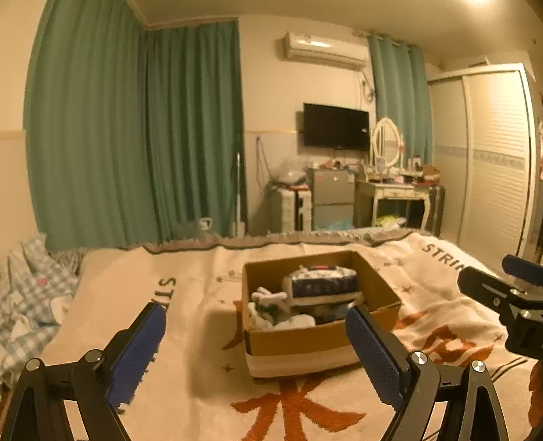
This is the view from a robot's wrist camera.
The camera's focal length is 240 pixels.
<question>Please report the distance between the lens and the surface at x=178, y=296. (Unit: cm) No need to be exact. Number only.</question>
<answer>47</answer>
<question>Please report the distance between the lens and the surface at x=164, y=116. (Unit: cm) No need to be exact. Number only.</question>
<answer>193</answer>
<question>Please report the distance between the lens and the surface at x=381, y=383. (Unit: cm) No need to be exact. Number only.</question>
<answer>7</answer>
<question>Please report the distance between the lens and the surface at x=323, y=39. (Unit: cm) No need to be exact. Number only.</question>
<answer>181</answer>
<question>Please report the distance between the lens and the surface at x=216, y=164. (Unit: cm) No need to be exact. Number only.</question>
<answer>218</answer>
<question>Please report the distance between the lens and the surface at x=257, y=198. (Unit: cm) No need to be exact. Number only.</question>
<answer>226</answer>
